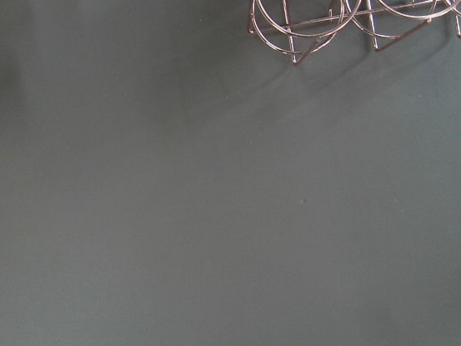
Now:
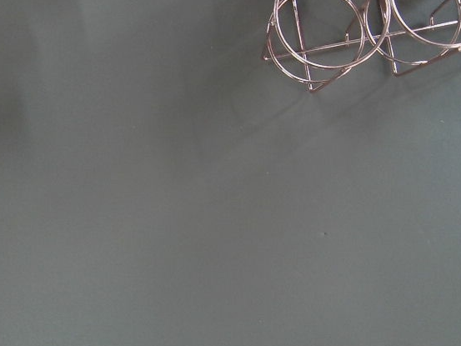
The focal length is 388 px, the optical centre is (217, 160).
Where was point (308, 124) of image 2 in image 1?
[291, 96]
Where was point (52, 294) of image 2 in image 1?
[45, 254]
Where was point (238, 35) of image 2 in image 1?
[226, 9]
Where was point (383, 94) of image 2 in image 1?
[364, 68]
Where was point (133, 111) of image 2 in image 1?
[124, 80]
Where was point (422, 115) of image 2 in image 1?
[400, 89]
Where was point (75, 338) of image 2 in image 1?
[66, 296]
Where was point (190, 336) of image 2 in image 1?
[175, 295]
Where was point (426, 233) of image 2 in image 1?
[401, 202]
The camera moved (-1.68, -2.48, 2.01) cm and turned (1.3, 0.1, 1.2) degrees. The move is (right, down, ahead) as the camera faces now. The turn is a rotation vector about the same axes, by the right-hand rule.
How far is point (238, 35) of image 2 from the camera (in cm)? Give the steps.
Match in image 1: (226, 9)
Lens distortion: small
Corrected for the turn = (226, 9) rotated by (-1.3, -0.1, -1.2) degrees = (222, 19)
Parallax in x = 222 − 238 = -16 px
Pixels from centre = 222 − 217 = 5 px
Depth = (focal length × move right − pixels from centre × move ahead) / parallax = (388 × (-1.68) − 5 × 2.01) / (-16) = (-651.84 − 10.05) / (-16) = -661.89 / (-16) = 41.4 cm
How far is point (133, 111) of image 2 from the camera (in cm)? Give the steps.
Match in image 1: (124, 80)
Lens distortion: small
Corrected for the turn = (124, 80) rotated by (-1.3, -0.1, -1.2) degrees = (122, 91)
Parallax in y = 91 − 111 = -20 px
Pixels from centre = 91 − 160 = -69 px
Depth = (focal length × move down − pixels from centre × move ahead) / parallax = (388 × (-2.48) − (-69) × 2.01) / (-20) = (-962.24 − (-138.69)) / (-20) = -823.55 / (-20) = 41.2 cm
